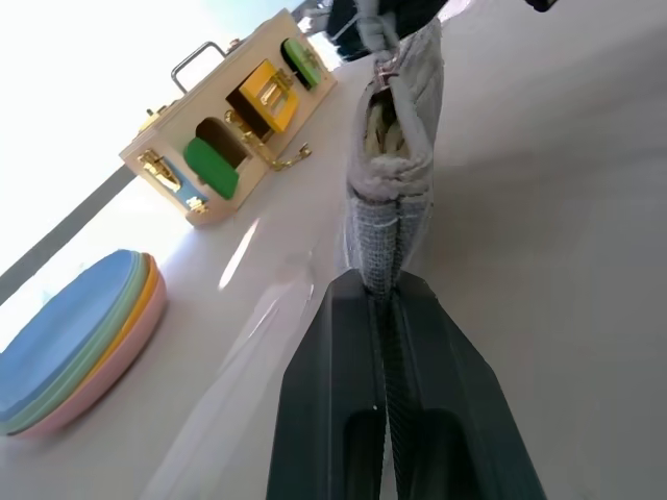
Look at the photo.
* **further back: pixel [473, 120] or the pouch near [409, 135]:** Pixel [473, 120].
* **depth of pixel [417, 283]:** 8.3 cm.
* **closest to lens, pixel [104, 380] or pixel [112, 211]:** Pixel [104, 380].
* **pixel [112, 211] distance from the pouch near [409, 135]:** 75.6 cm.
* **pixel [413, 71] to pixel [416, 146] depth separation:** 3.9 cm.
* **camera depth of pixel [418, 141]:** 7.5 cm.
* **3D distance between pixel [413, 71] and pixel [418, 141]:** 4.8 cm.
